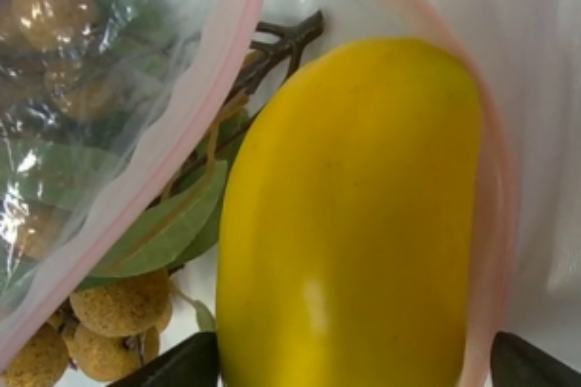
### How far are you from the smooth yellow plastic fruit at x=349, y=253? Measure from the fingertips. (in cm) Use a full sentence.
From the fingertips, the distance to the smooth yellow plastic fruit at x=349, y=253 comes to 4.8 centimetres.

